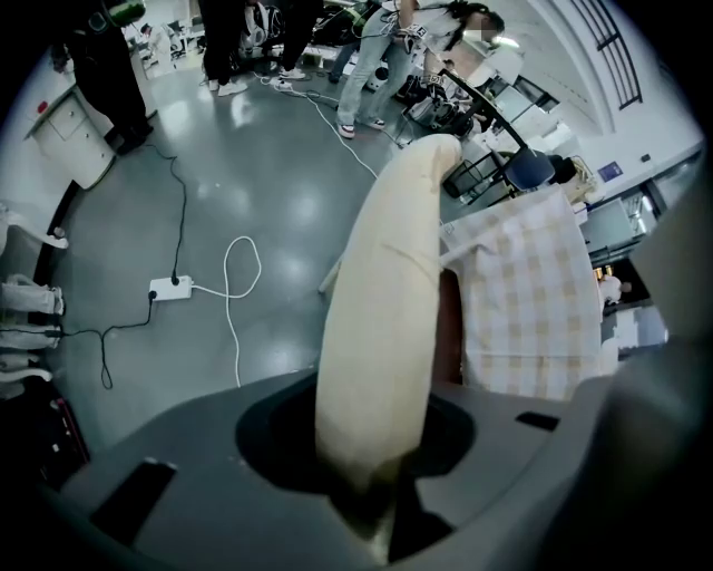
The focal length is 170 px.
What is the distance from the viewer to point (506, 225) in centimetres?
35.2

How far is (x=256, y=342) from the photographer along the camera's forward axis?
629mm

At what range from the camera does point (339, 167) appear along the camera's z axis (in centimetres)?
91.7

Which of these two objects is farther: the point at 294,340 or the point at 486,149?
the point at 486,149

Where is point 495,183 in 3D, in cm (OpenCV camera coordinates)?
(115.0, -83.5, 101.0)

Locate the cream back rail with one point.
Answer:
(384, 312)

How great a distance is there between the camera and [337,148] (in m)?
0.949

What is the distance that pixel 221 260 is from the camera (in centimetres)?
64.1

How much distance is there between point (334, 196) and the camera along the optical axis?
863 millimetres

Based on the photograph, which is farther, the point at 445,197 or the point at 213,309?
the point at 445,197

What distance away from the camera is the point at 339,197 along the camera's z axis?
87.0cm

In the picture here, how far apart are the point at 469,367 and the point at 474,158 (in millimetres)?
2353

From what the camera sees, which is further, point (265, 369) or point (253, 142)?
point (253, 142)

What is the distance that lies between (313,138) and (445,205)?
42.03 inches

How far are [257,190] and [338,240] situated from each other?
1.689 ft

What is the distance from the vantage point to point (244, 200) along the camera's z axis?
0.716m

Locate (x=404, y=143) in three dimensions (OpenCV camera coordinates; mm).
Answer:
(433, -1225, 1161)

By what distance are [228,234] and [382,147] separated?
1.230m
